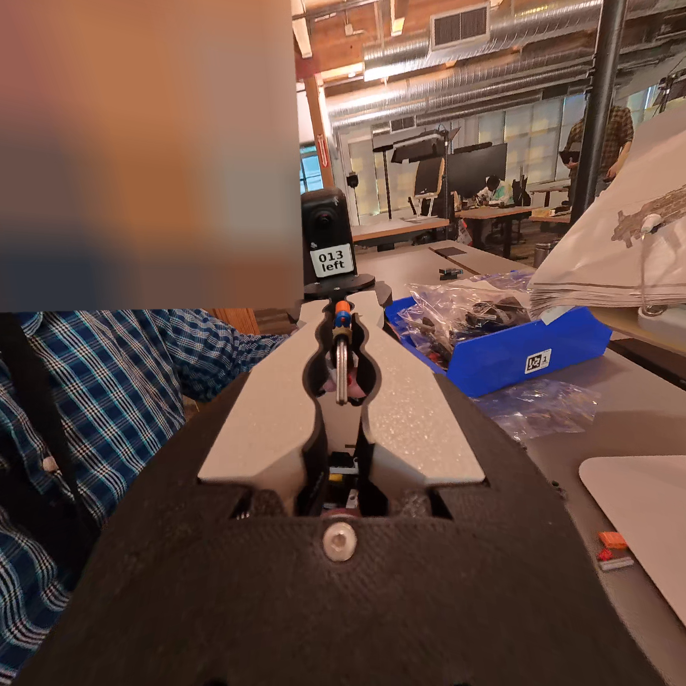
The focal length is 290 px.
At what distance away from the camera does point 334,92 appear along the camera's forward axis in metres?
4.984

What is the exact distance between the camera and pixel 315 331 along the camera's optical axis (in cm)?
11.5

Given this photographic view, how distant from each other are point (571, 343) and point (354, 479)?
14.06 inches

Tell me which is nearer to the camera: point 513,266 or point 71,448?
point 71,448

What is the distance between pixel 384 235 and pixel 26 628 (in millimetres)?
1892

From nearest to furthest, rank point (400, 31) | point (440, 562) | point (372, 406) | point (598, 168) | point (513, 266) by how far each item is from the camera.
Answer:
point (440, 562) < point (372, 406) < point (598, 168) < point (513, 266) < point (400, 31)

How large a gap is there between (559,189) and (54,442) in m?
6.616

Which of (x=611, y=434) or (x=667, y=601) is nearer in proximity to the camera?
(x=667, y=601)

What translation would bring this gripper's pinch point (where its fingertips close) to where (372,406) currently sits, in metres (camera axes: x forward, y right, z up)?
(-0.071, 0.008, -0.033)

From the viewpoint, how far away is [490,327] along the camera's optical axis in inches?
15.30

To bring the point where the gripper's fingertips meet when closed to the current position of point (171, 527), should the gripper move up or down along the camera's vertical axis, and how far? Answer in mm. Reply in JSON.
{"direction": "down", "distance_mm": 50}

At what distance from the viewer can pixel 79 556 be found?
7.62 inches

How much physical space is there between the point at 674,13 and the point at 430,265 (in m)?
6.411

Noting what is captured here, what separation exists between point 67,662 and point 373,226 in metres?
2.418

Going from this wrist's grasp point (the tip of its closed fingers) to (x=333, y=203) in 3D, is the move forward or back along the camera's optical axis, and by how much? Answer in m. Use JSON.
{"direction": "forward", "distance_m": 0.094}

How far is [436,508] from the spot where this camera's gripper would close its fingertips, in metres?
0.106

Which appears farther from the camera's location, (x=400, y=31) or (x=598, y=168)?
(x=400, y=31)

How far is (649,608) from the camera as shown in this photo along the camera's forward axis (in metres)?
0.190

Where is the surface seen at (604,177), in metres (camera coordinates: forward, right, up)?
(2.833, 2.569, 1.634)

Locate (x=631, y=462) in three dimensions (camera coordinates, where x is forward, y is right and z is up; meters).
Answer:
(0.278, 0.279, -0.116)

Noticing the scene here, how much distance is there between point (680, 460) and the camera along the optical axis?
0.893 ft

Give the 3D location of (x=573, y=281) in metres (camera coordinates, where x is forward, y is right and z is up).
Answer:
(0.267, 0.214, 0.057)

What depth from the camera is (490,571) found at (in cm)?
4.6

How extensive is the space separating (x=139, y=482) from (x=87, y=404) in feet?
0.792

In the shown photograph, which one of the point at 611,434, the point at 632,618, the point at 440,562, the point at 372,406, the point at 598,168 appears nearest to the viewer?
the point at 440,562

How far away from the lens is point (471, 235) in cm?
462.6

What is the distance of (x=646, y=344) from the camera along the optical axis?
0.449 meters
